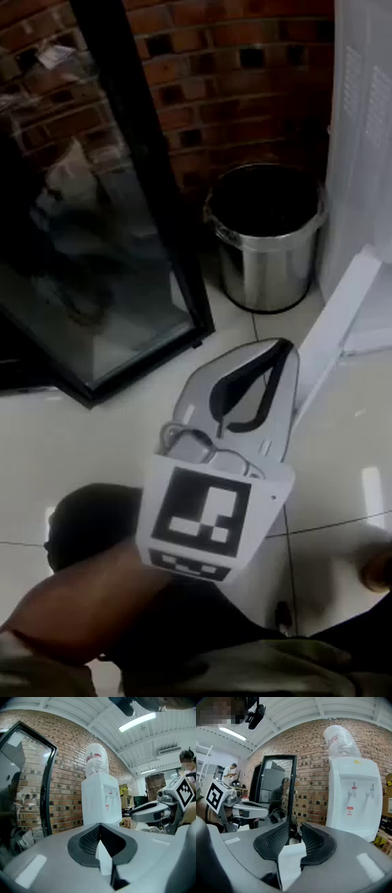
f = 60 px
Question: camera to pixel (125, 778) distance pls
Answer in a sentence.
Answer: Pixel (125, 778) has a depth from the camera of 223 cm.

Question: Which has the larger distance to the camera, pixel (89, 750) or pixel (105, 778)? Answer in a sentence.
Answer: Ranking pixel (89, 750) and pixel (105, 778) by depth, the farther comes out as pixel (89, 750).

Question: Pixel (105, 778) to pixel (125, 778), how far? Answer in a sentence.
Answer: Pixel (105, 778) and pixel (125, 778) are 220 cm apart.

